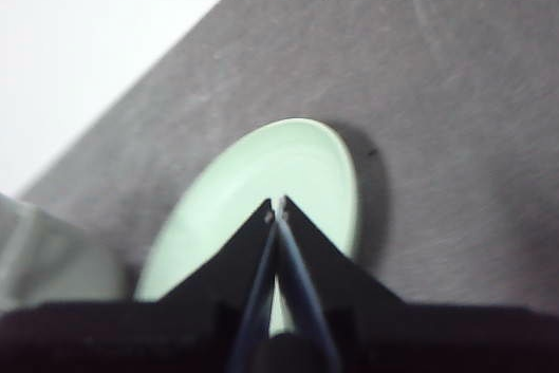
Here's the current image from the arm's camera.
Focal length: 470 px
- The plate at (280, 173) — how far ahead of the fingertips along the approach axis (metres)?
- about 0.196 metres
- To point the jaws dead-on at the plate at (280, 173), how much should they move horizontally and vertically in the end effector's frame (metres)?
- right 0.002 metres, down 0.093 metres
